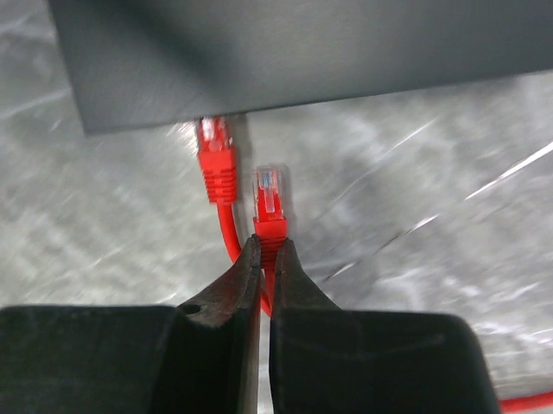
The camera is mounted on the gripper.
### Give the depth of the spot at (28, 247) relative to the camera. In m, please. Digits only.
0.163

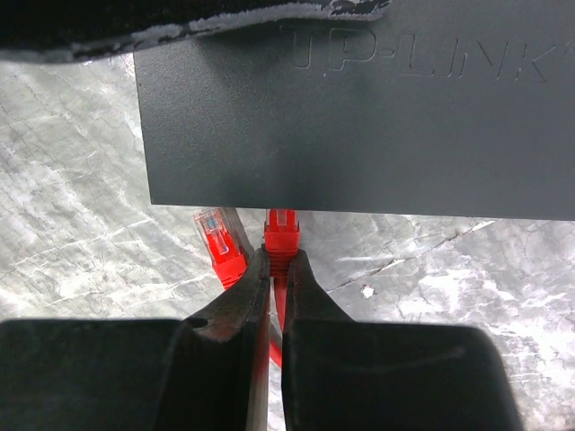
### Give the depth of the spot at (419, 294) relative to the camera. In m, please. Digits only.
0.162

